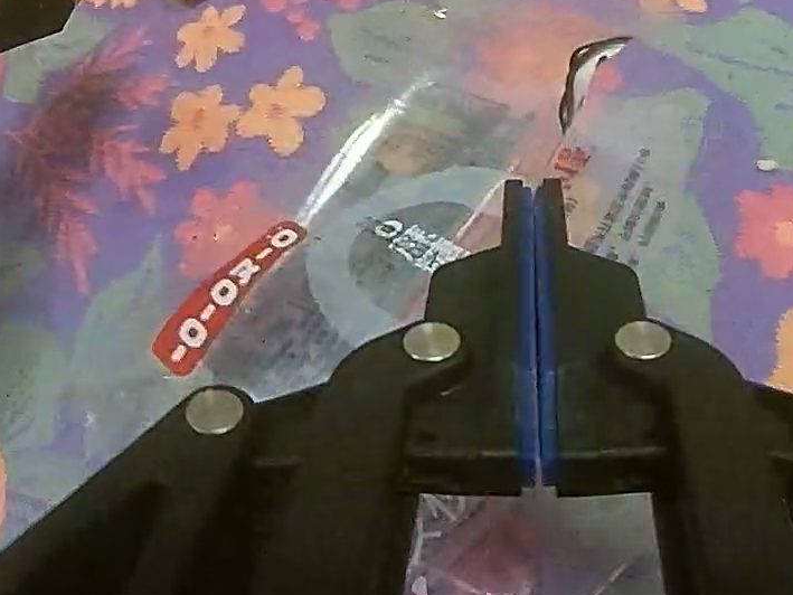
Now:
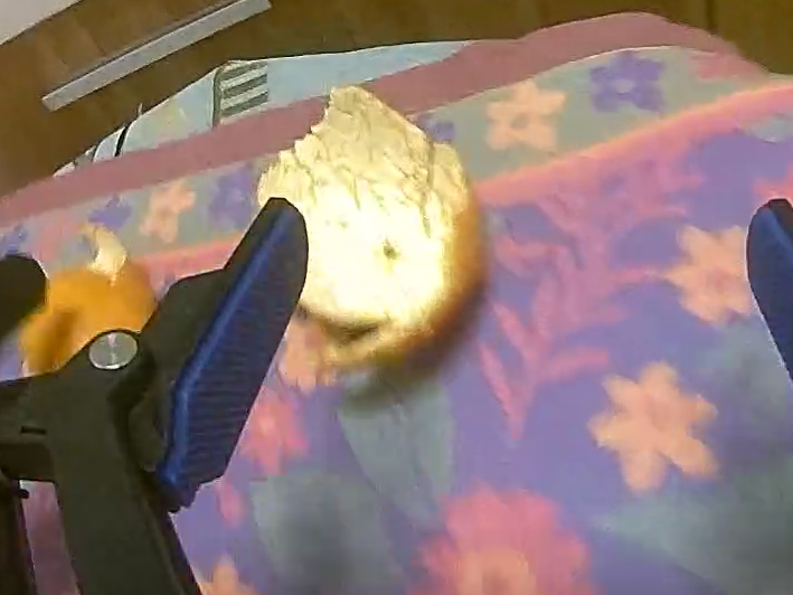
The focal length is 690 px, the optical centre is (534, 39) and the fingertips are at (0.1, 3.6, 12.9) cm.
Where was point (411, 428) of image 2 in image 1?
out of view
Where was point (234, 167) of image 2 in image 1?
out of view
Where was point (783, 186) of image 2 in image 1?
out of view
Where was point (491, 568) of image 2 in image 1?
[535, 53]
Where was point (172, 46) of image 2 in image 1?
out of view
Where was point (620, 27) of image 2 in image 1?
out of view
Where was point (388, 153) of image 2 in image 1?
out of view
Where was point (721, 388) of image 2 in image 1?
out of view
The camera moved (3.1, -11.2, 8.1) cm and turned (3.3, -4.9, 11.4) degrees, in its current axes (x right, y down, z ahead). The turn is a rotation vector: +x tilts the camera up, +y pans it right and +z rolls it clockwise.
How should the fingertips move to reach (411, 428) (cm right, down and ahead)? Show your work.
Match in image 1: out of view, so can't triangulate
Depth ≈ 16.3 cm
Right of the camera ≈ -3.3 cm
Down from the camera ≈ 10.6 cm
Offset = (right, down, depth) - fingertips = (-3.3, 10.6, 16.3) - (0.1, 3.6, 12.9) = (-3.4, 7.0, 3.4) cm
Is that point where the fingertips would close? no
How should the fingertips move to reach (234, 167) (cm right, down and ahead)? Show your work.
Match in image 1: out of view, so can't triangulate
Depth ≈ 25.7 cm
Right of the camera ≈ -12.1 cm
Down from the camera ≈ 5.2 cm
Offset = (right, down, depth) - fingertips = (-12.1, 5.2, 25.7) - (0.1, 3.6, 12.9) = (-12.2, 1.6, 12.8) cm
Is that point where the fingertips would close? no
